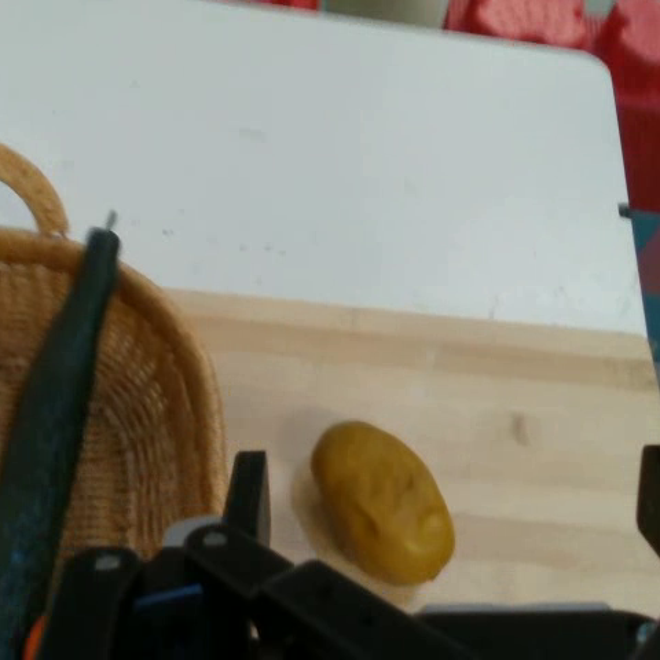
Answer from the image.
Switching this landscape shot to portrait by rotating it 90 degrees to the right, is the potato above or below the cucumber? below
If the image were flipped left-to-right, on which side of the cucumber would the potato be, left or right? left
